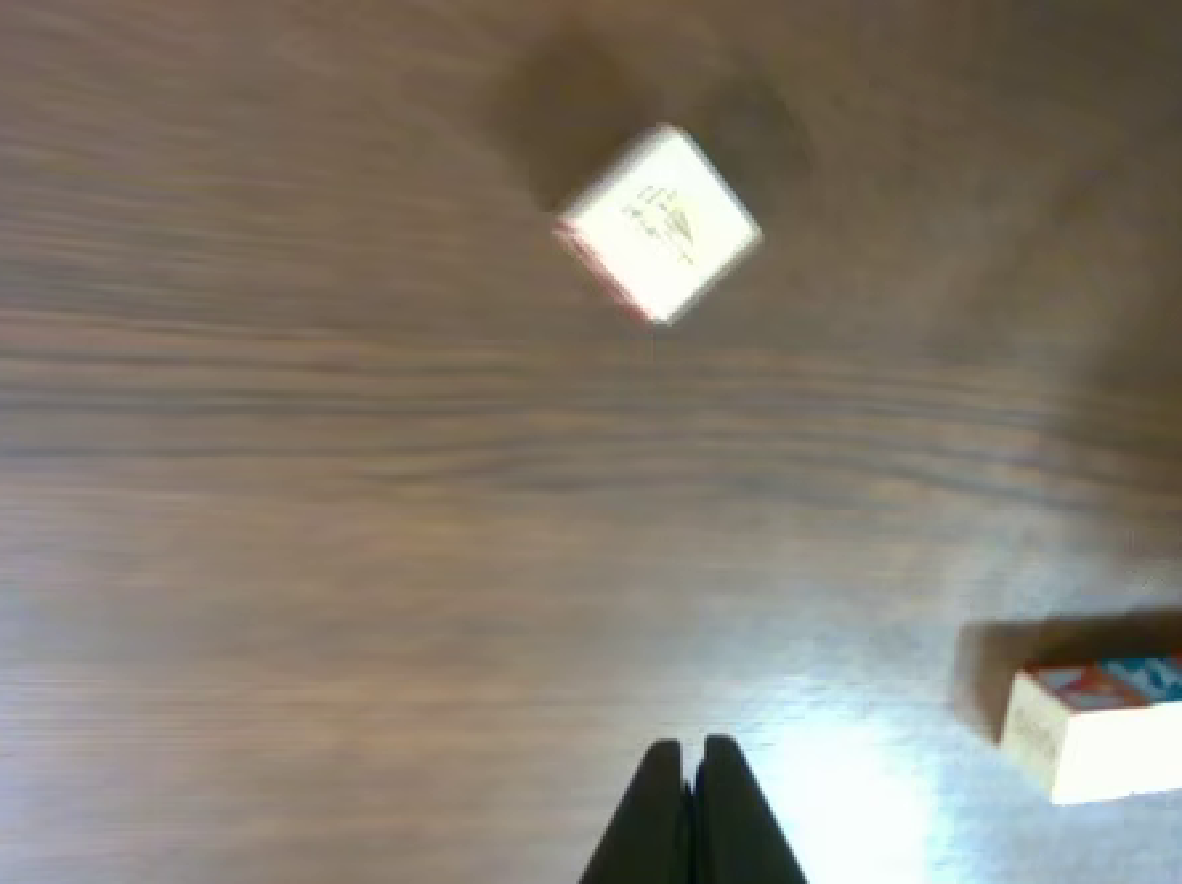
<question>Let me know whether the block seen at (x=660, y=229) exceeds 0.016 m in width. Write 1 for yes and 0 for no.</question>
<answer>1</answer>
<question>How far does the camera sit from the block seen at (x=660, y=229)? Reply in plain English.</question>
<answer>Along the camera's viewing axis, the block seen at (x=660, y=229) is 0.186 m out.</answer>
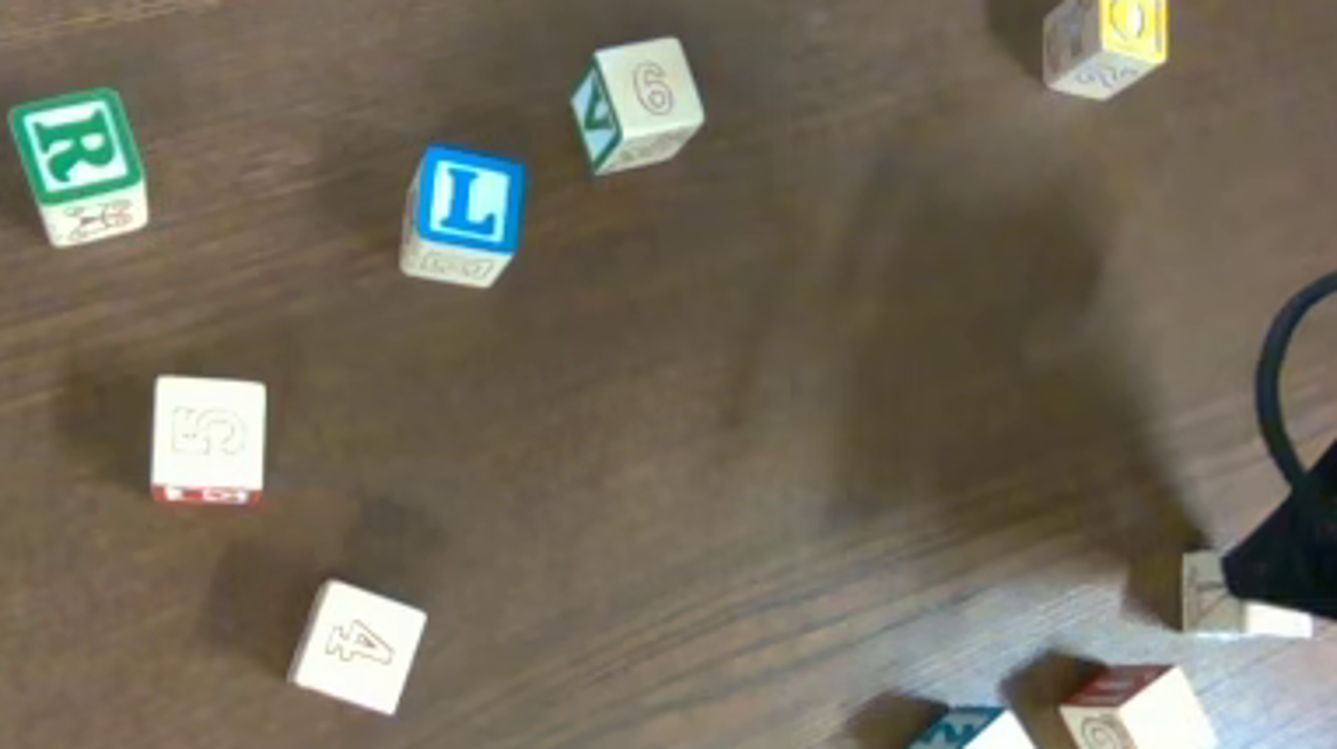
<question>How far does the camera sit from the block seen at (x=71, y=127)? Reply in plain English.</question>
<answer>Along the camera's viewing axis, the block seen at (x=71, y=127) is 0.316 m out.</answer>
